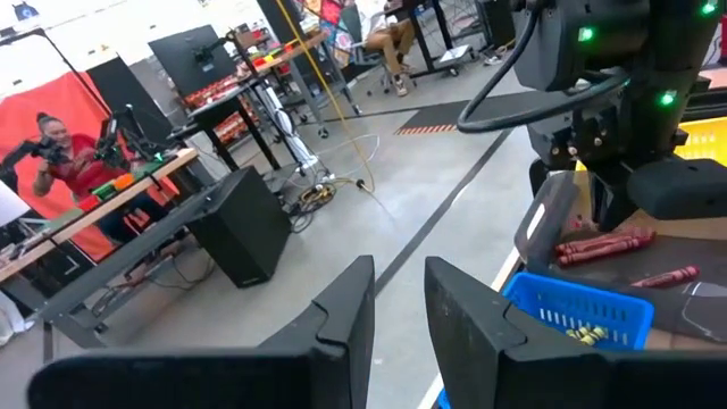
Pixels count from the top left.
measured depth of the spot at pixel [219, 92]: 3.087 m
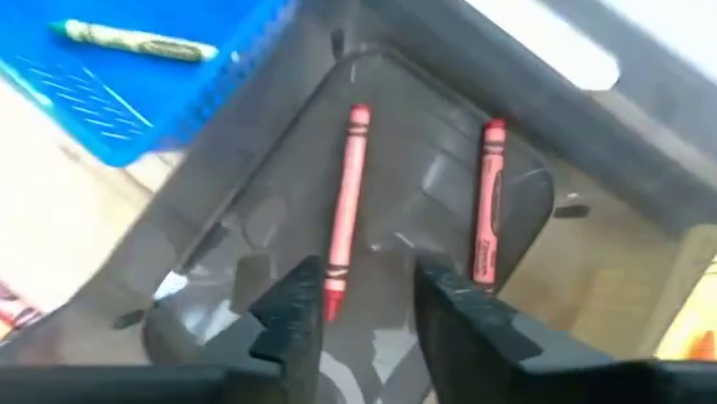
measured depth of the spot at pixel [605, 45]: 0.130 m
